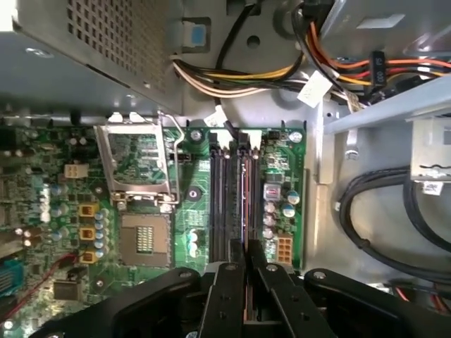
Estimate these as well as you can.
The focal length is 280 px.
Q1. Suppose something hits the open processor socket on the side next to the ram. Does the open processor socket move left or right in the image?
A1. Left.

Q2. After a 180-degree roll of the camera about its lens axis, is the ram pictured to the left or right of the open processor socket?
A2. Left.

